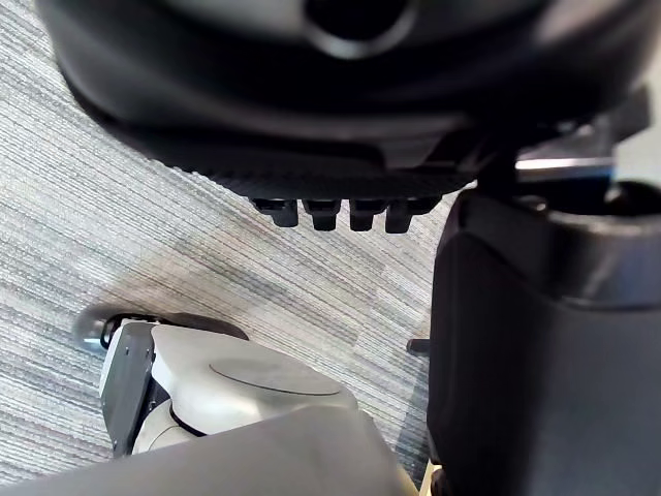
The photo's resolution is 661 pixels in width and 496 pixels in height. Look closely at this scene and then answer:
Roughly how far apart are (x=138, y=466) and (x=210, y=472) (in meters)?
0.01

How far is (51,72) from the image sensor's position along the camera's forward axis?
13.80 inches

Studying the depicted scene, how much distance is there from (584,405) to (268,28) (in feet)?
0.20

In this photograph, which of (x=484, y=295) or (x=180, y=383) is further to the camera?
(x=180, y=383)

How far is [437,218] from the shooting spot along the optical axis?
1.892ft

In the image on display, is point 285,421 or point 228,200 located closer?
point 285,421

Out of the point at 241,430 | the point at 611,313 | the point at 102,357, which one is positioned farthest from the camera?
the point at 102,357

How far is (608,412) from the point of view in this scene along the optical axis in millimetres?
37

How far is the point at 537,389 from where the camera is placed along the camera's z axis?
38 millimetres

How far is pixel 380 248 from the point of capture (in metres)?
0.52

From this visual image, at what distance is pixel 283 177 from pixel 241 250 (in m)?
0.38

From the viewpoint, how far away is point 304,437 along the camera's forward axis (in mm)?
94

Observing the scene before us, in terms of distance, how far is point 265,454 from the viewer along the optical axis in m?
0.08

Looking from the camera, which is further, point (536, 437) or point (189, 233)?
point (189, 233)

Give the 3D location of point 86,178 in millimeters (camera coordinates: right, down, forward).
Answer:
(-300, -100, 358)

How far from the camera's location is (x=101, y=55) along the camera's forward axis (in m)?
0.04

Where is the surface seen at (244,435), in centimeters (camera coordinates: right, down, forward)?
(-2.8, 4.9, 8.8)

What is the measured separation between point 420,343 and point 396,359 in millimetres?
49

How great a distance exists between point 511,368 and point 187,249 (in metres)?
0.42

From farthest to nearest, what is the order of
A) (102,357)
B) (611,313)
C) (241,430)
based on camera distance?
(102,357) > (241,430) > (611,313)

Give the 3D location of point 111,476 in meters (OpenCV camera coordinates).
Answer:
(-0.047, 0.043, 0.062)

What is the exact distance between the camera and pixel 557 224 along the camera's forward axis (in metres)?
0.04

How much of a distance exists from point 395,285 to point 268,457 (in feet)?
1.49
